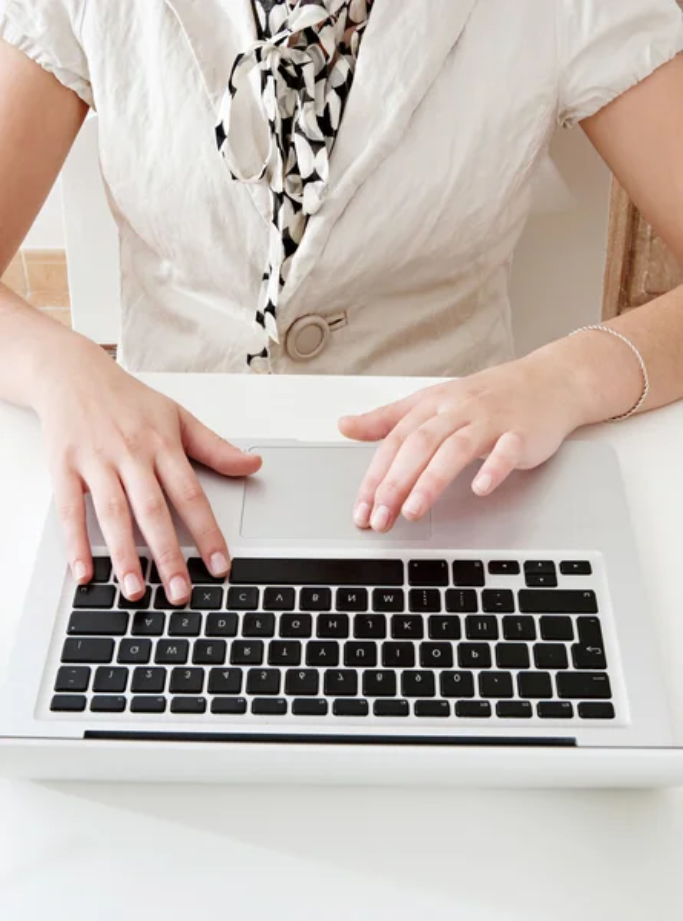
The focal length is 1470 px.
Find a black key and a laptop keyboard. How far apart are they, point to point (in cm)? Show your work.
Black key: at (316, 571), depth ≈ 75.5 cm
Laptop keyboard: at (341, 643), depth ≈ 71.6 cm
Gap in the image plane ≈ 3.5 cm
Depth gap = 75.5 - 71.6 = 3.9 cm
Distance = √(gap in the image plane² + depth gap²) = √(3.5² + 3.9²) = 5.2 cm
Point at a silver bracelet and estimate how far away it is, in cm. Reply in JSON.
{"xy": [637, 356], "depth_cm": 90.9}
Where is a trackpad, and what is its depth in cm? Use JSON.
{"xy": [313, 498], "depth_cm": 80.6}
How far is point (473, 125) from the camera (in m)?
1.030
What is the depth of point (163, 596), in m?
0.742
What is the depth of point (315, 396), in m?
0.924
